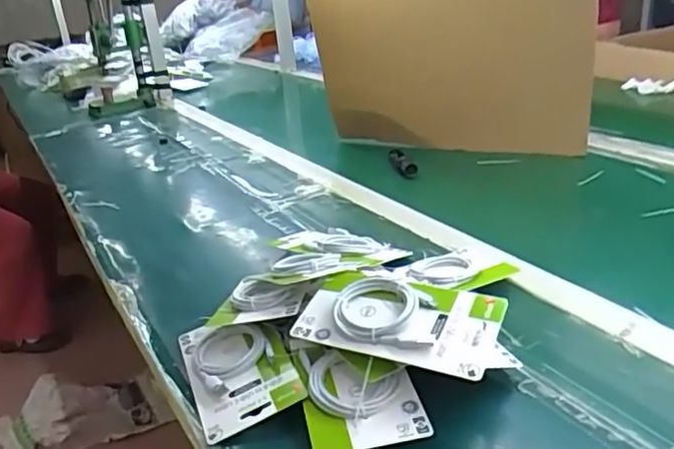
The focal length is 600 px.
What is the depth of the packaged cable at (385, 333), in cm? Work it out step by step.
Edge pixels: (308, 302), (497, 345)
Actual size ≈ 18.0 cm
Apparent size = √((497 - 308)² + (345 - 302)²) = 194 px
Depth = focal length · actual size / apparent size = 600 · 18.0 / 194 = 55.7 cm
